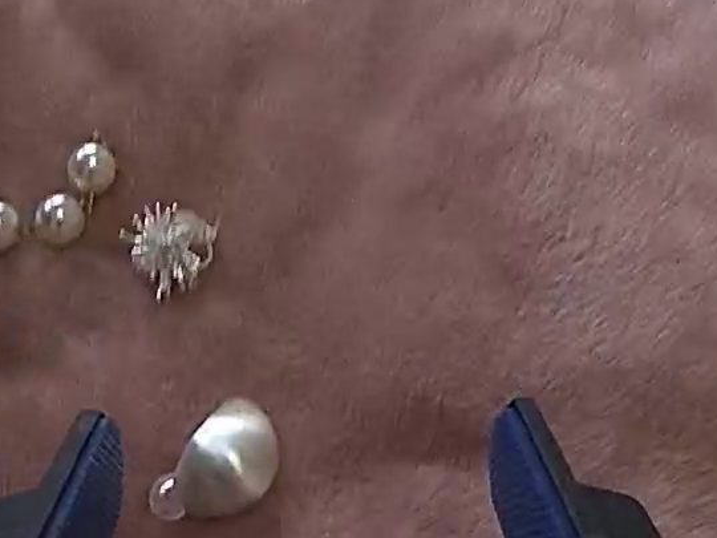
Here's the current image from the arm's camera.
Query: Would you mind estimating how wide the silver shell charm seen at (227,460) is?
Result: Close to 17mm.
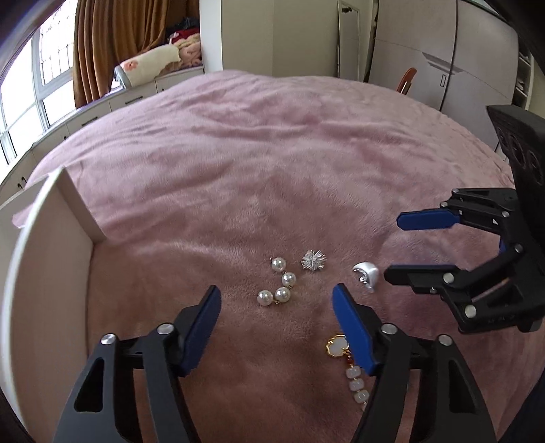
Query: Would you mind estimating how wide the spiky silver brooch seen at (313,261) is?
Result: Close to 19mm.
